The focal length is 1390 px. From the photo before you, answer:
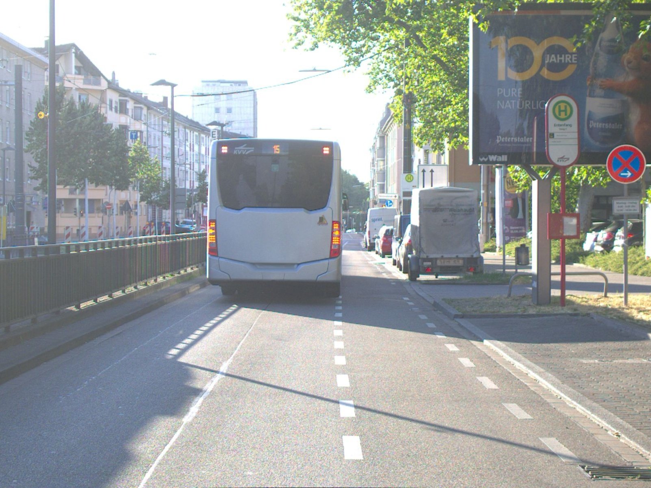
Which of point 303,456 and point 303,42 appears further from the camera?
point 303,42

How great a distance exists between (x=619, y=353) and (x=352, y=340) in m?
3.68

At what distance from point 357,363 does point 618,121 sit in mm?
11098

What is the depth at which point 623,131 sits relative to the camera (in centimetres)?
2469

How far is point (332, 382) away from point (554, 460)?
14.9 ft

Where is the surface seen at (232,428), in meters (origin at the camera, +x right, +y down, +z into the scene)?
(-0.70, 1.37, 10.47)

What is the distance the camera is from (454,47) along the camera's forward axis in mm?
57084

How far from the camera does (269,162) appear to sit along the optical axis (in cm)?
2551

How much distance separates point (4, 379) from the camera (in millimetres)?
12498

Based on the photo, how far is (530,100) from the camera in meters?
24.7

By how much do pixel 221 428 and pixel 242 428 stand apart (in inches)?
7.7

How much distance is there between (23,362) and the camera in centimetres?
1367

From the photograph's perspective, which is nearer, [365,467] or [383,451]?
[365,467]

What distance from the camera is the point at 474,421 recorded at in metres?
11.0

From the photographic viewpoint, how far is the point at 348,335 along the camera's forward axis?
19342 mm

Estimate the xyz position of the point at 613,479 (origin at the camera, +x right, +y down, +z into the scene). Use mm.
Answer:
(1739, 1415, 8449)

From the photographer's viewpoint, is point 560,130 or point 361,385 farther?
point 560,130

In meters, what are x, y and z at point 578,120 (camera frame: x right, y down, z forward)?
(4.11, -1.98, 22.68)

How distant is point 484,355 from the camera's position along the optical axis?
16600 millimetres

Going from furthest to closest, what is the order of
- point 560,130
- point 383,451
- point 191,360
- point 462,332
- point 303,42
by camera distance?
point 303,42 > point 560,130 > point 462,332 > point 191,360 > point 383,451

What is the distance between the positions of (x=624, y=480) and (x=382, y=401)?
3751 millimetres

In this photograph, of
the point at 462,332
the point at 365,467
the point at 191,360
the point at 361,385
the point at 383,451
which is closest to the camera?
the point at 365,467

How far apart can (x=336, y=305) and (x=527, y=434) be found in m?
15.8
